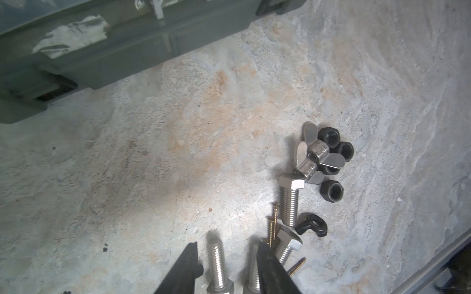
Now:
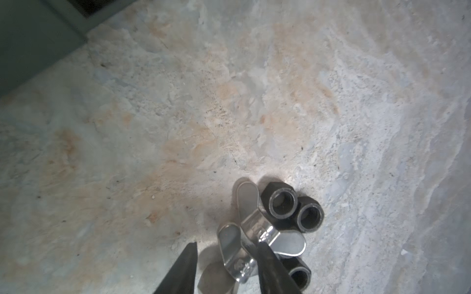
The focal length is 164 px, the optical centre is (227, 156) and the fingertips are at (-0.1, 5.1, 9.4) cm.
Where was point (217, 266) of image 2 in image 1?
[286, 174]
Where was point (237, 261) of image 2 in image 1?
[305, 165]
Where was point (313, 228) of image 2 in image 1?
[347, 158]
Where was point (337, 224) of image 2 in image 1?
[358, 167]
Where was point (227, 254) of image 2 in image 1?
[299, 159]
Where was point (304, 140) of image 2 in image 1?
[343, 107]
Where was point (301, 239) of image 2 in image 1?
[343, 159]
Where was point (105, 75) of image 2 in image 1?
[247, 47]
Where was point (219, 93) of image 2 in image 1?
[301, 70]
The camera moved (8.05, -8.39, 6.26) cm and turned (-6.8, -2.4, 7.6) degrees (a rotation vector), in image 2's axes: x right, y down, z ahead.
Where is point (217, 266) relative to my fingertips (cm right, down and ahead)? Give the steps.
In image 1: (286, 174)
Lens distortion: small
Corrected for the turn = (286, 174) rotated by (6.8, 2.4, -7.6) degrees = (294, 146)
Disparity in y = 146 - 266 = -120 px
Pixels from centre = 146 - 156 = -10 px
Depth = (focal length * move down - pixels from centre * move ahead) / disparity = (164 * (-8.39) - (-10) * 6.26) / (-120) = (-1375.96 - (-62.6)) / (-120) = -1313.36 / (-120) = 10.9 cm
Right of the camera: about -0.7 cm
Down from the camera: about 6.8 cm
From the fingertips = (right, down, depth) - fingertips = (-0.7, 6.8, 10.9) - (-0.1, 5.1, 9.4) = (-0.6, 1.7, 1.5) cm
Is that point where the fingertips would close? no
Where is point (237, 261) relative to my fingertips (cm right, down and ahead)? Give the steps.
In image 1: (305, 165)
Lens distortion: small
Corrected for the turn = (305, 165) rotated by (6.8, 2.4, -7.6) degrees = (313, 134)
Disparity in y = 134 - 261 = -127 px
Pixels from centre = 134 - 156 = -22 px
Depth = (focal length * move down - pixels from centre * move ahead) / disparity = (164 * (-8.39) - (-22) * 6.26) / (-127) = (-1375.96 - (-137.72)) / (-127) = -1238.24 / (-127) = 9.7 cm
Right of the camera: about 0.6 cm
Down from the camera: about 5.8 cm
From the fingertips = (right, down, depth) - fingertips = (0.6, 5.8, 9.7) - (-0.1, 5.1, 9.4) = (0.7, 0.7, 0.3) cm
Is that point where the fingertips would close? yes
